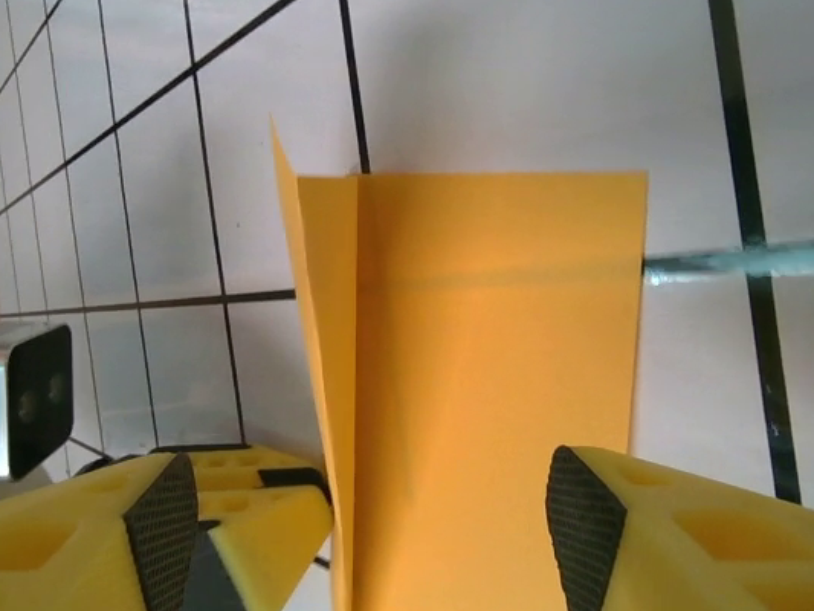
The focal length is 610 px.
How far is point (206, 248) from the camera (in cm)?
26.6
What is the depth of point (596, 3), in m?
0.125
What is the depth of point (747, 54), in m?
0.106
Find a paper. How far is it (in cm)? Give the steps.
Pixel: (469, 304)
Endpoints: (313, 378), (633, 378)
Apparent size = 633 − 313 = 320 px
True size ≈ 8.0 cm
Depth = focal length × true size / apparent size = 610 × 8.0 / 320 = 15.2 cm
